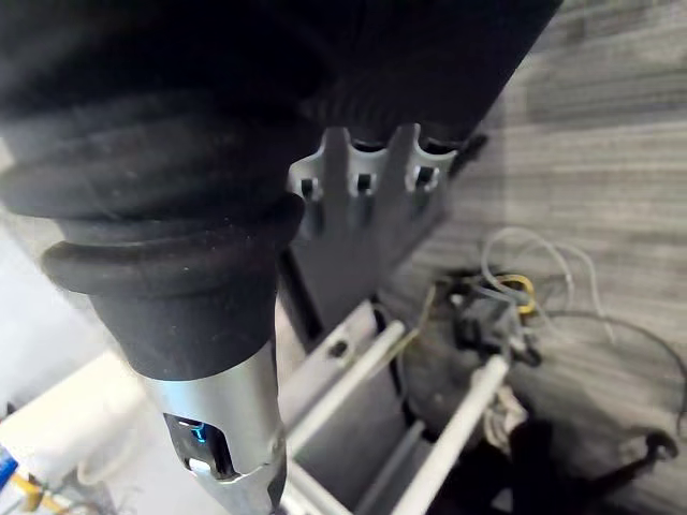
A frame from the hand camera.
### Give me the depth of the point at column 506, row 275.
0.866m

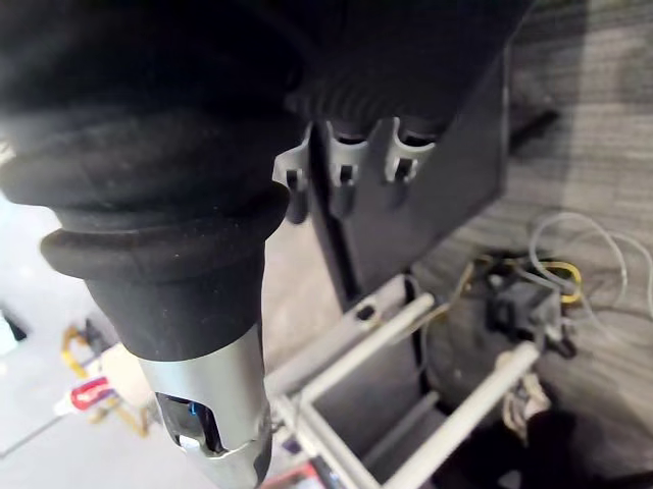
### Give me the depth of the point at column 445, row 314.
1.196m

